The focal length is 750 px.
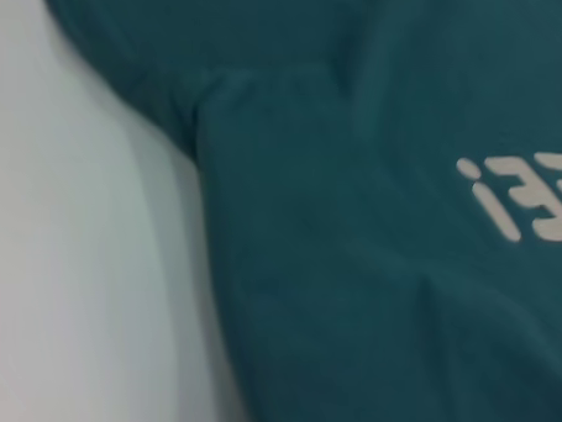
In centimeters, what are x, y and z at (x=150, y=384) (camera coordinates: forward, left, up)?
(21.8, 3.8, -5.0)

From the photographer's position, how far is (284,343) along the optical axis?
0.761 ft

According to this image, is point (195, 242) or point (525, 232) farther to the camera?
point (525, 232)

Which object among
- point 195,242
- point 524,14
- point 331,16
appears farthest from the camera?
point 524,14

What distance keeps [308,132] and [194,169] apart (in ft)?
0.155

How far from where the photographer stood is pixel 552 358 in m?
0.264

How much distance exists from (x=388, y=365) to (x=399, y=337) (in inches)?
0.51

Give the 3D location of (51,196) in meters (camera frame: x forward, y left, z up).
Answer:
(0.250, 0.077, 0.005)

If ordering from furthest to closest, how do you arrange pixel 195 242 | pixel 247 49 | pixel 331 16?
pixel 331 16, pixel 247 49, pixel 195 242

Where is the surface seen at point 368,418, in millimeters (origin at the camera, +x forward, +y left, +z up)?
(226, -26, -61)

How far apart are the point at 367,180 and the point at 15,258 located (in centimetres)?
13.9

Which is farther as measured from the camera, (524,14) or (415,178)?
(524,14)

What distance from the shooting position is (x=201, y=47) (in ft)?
1.102

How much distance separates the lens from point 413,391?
0.785ft

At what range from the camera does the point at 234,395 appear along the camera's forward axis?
22.7cm

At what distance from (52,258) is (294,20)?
0.683 feet

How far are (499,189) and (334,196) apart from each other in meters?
0.113

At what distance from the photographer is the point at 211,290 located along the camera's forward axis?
250 millimetres

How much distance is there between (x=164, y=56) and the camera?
1.023 ft

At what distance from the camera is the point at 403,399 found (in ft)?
0.774

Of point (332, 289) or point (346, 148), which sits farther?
point (346, 148)

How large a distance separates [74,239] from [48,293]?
0.076ft

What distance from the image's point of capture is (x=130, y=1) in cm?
34.0
